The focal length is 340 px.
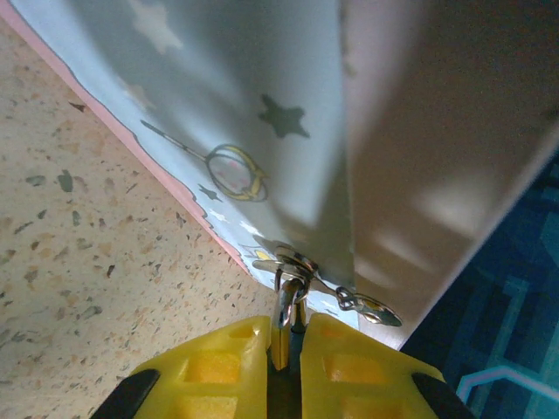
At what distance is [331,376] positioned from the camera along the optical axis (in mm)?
64

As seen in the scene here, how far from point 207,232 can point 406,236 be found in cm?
8.0

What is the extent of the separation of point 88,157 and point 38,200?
0.013m

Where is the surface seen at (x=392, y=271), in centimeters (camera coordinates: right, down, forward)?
(2.4, 1.3, 7.1)

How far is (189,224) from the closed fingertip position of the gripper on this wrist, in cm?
4.7

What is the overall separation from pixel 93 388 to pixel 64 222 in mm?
58

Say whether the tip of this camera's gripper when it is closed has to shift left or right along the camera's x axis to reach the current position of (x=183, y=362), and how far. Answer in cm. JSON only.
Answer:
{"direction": "left", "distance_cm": 2.0}

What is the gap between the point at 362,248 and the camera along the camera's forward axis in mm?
70

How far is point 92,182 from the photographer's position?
3.05 inches

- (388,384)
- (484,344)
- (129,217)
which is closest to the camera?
(388,384)

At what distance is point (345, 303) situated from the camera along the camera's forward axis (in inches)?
3.87

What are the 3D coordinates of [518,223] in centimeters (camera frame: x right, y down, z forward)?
(42.5, 2.5, 59.8)

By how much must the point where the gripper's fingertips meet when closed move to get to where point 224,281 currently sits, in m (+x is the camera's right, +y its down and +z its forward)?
(-0.025, -0.003, 0.056)

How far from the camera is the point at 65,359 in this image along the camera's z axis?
0.088 m

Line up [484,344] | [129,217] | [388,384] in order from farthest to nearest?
1. [484,344]
2. [129,217]
3. [388,384]

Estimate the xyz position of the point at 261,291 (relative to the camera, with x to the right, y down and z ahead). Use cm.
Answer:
(-1.0, 4.6, 19.0)

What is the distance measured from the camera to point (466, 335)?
1.924 ft

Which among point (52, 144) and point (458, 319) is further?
point (458, 319)

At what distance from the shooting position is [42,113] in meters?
0.064

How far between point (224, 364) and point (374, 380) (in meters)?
0.031

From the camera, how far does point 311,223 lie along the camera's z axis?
7.2 centimetres

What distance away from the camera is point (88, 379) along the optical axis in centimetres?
9.8

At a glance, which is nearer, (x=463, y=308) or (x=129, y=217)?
(x=129, y=217)

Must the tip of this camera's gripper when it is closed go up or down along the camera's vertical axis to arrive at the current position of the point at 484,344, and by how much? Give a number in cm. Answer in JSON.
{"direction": "down", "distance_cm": 19.7}

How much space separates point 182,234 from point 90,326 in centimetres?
3.7
